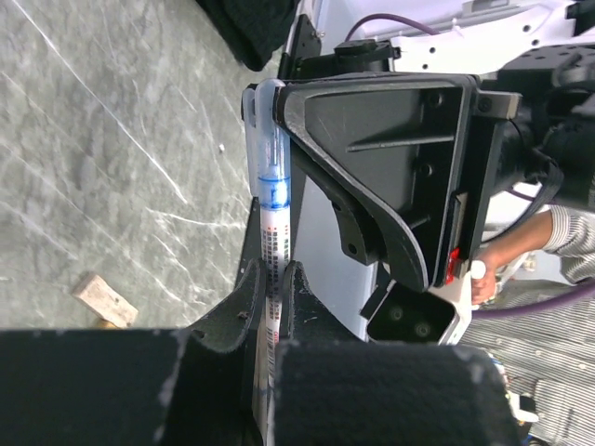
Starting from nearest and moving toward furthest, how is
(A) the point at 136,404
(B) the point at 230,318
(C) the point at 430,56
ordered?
(A) the point at 136,404, (B) the point at 230,318, (C) the point at 430,56

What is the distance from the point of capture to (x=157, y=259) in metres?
0.337

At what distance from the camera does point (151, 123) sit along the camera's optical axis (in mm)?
324

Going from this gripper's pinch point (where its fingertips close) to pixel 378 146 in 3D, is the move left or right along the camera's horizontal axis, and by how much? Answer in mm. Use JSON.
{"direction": "right", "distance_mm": 38}

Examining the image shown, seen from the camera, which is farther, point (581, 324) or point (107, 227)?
point (581, 324)

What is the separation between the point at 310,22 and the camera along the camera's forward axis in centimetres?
55.9

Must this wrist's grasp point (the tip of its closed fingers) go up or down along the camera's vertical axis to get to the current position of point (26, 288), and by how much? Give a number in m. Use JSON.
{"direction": "down", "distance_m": 0.025}

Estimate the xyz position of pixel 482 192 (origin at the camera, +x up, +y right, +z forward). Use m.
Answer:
(0.015, 0.085, 0.165)

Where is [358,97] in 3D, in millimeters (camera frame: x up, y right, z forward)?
(46, 22, 131)

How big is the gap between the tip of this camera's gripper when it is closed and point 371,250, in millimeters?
69

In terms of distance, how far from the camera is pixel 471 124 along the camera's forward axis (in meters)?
0.155

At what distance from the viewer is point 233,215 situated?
0.433 metres

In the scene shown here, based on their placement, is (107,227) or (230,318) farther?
(107,227)

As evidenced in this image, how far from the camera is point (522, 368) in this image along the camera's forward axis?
36.93 inches

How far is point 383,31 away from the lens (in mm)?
760

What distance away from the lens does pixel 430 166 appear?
0.524ft

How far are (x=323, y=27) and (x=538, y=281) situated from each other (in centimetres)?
84.4

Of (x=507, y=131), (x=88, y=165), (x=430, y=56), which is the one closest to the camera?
(x=507, y=131)

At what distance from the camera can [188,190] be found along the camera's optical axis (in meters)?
0.367

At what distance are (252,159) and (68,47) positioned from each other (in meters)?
0.223

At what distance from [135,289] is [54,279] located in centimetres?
7.0

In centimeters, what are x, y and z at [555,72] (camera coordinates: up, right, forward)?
(9.5, 16.1, 22.3)

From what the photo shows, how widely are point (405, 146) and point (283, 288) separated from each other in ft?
0.285

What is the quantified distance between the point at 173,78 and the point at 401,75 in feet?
0.890

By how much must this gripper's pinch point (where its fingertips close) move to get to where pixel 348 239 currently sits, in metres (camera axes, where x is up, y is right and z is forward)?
(0.010, 0.035, 0.053)

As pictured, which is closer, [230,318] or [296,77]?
[230,318]

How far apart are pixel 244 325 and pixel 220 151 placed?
351 mm
